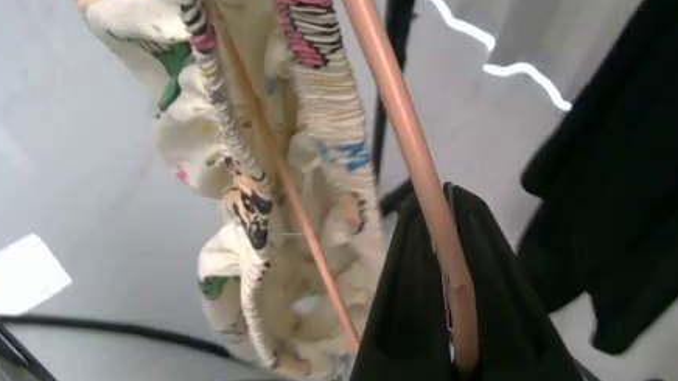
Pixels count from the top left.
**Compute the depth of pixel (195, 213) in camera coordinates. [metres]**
The camera is 1.24 m from pixel (195, 213).

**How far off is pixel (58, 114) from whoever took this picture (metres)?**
About 1.38 m.

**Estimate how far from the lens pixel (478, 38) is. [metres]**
Pixel (478, 38) sits about 1.60 m away.

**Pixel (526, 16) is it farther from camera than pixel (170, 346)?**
yes

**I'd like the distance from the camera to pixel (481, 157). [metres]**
Maybe 1.36 m.

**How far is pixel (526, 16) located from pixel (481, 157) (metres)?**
Around 0.44 m.

